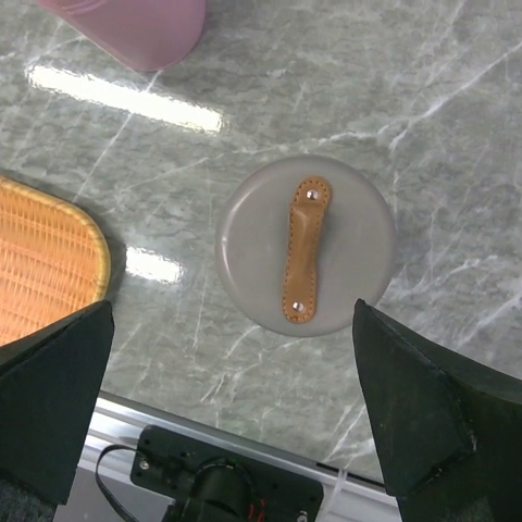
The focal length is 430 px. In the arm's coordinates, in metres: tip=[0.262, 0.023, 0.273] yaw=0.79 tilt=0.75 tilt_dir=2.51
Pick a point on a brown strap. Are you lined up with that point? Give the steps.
Brown strap: at (313, 195)
Going straight down, the gripper lands at: (261, 267)
Offset right in the image ≈ 0.029 m
Offset up in the image ≈ 0.040 m
Image right, in the arm's axes = (cos(yaw), sin(yaw)) = (cos(0.79), sin(0.79)) = (0.704, 0.710)
Image up, in the arm's axes = (-sin(yaw), cos(yaw)) = (-0.710, 0.704)
Move = offset right × image right + offset up × image up = 0.029 × (0.704, 0.710) + 0.040 × (-0.710, 0.704) = (-0.008, 0.049) m
New position = tip + move = (0.262, 0.023) + (-0.008, 0.049) = (0.254, 0.072) m
Distance to move = √((-0.008)² + 0.049²) = 0.050 m
Lined up (within 0.02 m)? 0.050 ≥ 0.02, so no
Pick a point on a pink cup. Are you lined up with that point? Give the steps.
Pink cup: at (148, 35)
Going straight down, the gripper lands at: (261, 267)
Offset right in the image ≈ -0.098 m
Offset up in the image ≈ 0.163 m
Image right, in the arm's axes = (cos(yaw), sin(yaw)) = (cos(0.79), sin(0.79)) = (0.704, 0.710)
Image up, in the arm's axes = (-sin(yaw), cos(yaw)) = (-0.710, 0.704)
Move = offset right × image right + offset up × image up = -0.098 × (0.704, 0.710) + 0.163 × (-0.710, 0.704) = (-0.185, 0.045) m
New position = tip + move = (0.262, 0.023) + (-0.185, 0.045) = (0.077, 0.068) m
Distance to move = √((-0.185)² + 0.045²) = 0.190 m
Lined up (within 0.02 m)? 0.190 ≥ 0.02, so no
